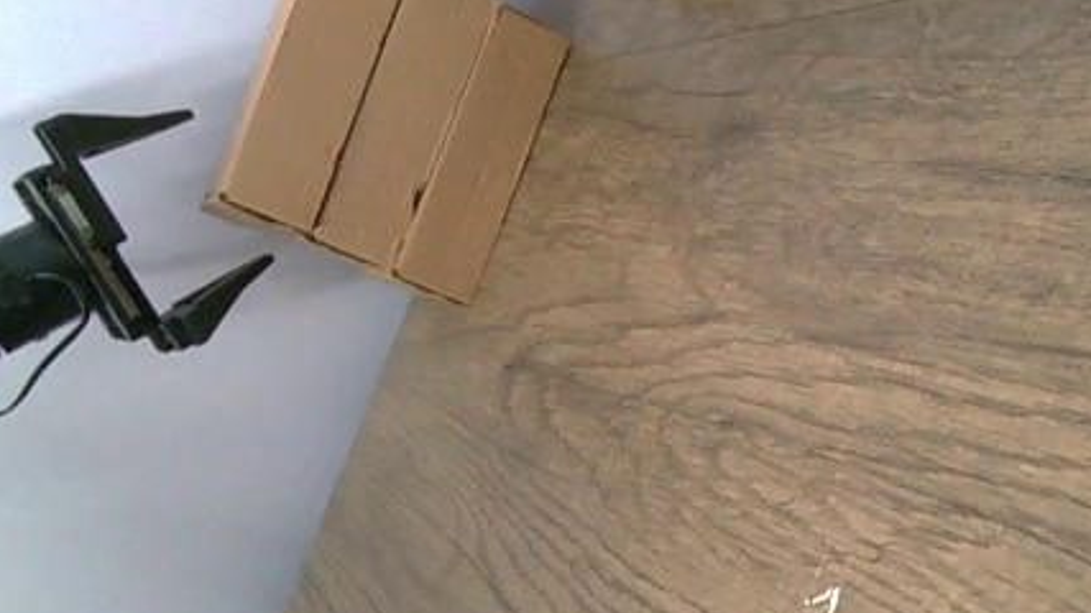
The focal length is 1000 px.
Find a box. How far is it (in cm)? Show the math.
Location: (433, 136)
Endpoints: (264, 57), (527, 155)
Apparent size = √((527 − 264)² + (155 − 57)²) = 281 px
True size ≈ 16.0 cm
Depth = focal length × true size / apparent size = 1000 × 16.0 / 281 = 56.9 cm
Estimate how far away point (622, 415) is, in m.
0.439
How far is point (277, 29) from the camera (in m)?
0.579
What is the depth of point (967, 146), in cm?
32.0
